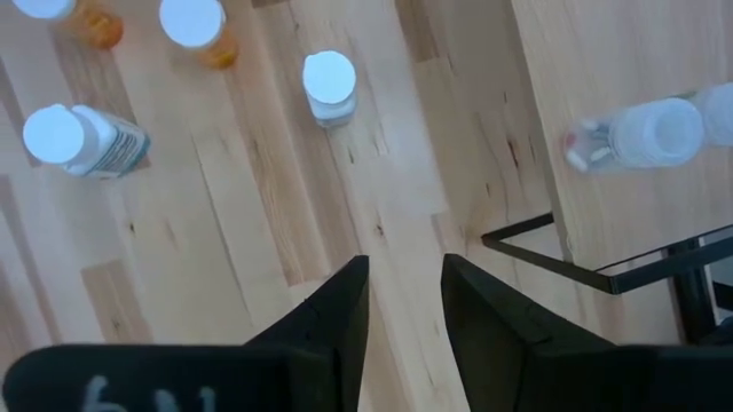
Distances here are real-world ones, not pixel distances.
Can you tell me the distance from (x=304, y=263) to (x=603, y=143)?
0.265 meters

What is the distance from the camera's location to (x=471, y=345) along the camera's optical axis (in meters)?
0.082

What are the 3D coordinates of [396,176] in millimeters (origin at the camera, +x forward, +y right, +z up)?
(369, 28, 33)

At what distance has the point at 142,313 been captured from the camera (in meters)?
0.350

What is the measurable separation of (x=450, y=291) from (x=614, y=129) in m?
0.155

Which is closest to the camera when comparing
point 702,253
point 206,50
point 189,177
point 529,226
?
point 702,253

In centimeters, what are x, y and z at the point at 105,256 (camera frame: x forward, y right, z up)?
(34.3, -24.3, -4.3)

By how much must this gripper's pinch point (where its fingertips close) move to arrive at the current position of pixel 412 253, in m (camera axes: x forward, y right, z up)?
(0.267, 0.034, -0.025)

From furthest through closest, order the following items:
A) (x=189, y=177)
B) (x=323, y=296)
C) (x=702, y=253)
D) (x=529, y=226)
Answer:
1. (x=529, y=226)
2. (x=189, y=177)
3. (x=702, y=253)
4. (x=323, y=296)

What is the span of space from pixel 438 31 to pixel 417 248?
0.703 feet

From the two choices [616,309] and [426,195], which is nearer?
[426,195]

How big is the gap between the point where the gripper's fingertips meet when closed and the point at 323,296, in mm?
37

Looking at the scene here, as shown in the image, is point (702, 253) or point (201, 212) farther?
point (201, 212)

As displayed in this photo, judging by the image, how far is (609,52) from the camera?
0.231 m

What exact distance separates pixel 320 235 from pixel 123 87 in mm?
223

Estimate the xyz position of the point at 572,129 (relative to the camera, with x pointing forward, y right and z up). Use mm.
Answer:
(232, 127, 50)

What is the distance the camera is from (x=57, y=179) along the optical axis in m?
0.334

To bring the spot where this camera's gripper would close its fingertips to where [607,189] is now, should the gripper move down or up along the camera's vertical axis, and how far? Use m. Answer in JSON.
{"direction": "up", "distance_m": 0.032}

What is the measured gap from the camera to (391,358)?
0.381 metres

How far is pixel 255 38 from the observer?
34.5 cm

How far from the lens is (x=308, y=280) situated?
0.366 meters

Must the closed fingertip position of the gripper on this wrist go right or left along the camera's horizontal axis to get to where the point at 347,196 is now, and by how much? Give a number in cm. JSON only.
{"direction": "left", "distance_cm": 3.0}

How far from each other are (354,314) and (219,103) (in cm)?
32.7

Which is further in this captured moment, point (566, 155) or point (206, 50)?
point (206, 50)

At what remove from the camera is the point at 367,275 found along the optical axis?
3.67 inches

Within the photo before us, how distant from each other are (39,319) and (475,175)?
43.4 cm

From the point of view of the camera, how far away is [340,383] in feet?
0.204
